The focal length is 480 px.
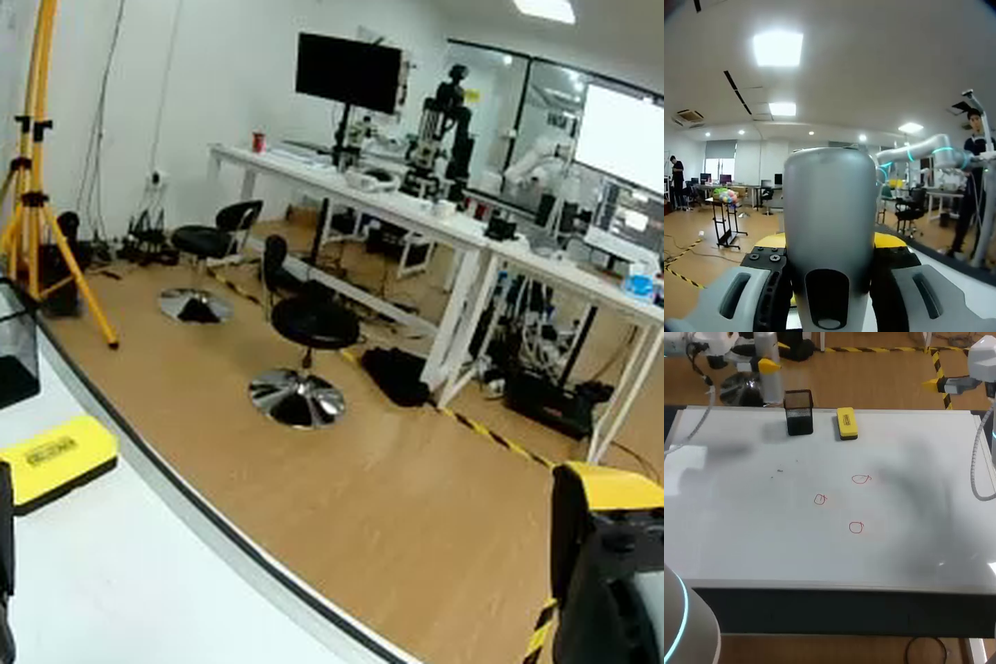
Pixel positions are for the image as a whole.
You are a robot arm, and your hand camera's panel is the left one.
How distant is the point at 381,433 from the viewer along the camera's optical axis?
1.795 meters

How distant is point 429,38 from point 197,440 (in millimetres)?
5012

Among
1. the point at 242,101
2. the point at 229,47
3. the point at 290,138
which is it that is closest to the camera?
the point at 229,47

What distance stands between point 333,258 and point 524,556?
2.421 meters

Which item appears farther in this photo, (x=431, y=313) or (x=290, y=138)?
(x=290, y=138)

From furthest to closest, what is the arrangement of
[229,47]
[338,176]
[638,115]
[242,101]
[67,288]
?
[242,101]
[229,47]
[338,176]
[67,288]
[638,115]

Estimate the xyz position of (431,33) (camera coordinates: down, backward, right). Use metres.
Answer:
(-3.310, -4.579, 1.210)

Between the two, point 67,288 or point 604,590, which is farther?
point 67,288

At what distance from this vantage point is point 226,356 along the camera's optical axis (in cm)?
202.2

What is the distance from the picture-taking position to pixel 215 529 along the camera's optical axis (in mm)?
348

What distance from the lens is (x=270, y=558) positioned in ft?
1.167

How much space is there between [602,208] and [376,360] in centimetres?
123.0

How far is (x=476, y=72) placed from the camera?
477.8 cm

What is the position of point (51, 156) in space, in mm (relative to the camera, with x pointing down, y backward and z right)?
(-927, -2156, -1526)

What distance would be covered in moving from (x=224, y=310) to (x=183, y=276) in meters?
0.438

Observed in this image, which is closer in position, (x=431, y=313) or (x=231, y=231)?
(x=231, y=231)

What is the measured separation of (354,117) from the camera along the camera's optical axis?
325.9 cm

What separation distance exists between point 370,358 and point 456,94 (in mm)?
2495

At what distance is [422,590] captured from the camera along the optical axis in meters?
1.189

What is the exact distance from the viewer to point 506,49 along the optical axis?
4614mm

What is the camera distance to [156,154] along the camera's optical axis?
2715 millimetres

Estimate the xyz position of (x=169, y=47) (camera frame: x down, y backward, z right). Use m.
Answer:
(-1.720, -2.416, -0.971)

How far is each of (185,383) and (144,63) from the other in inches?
76.41
